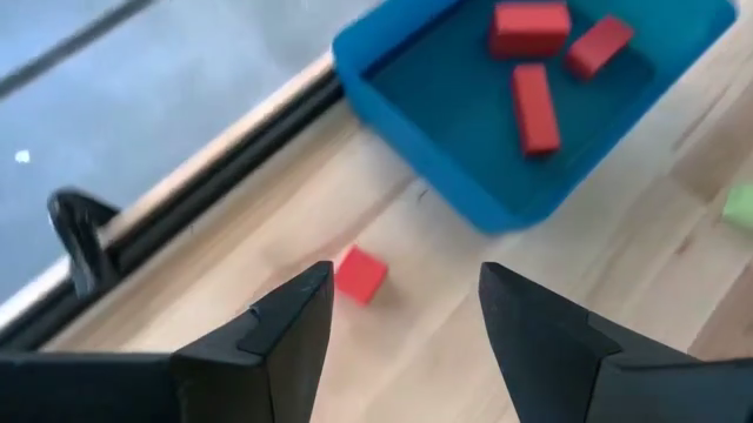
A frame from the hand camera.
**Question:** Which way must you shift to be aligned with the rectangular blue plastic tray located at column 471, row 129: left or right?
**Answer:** Looks like right.

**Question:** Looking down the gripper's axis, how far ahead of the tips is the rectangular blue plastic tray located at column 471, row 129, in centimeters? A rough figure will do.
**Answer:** 22 centimeters or so.

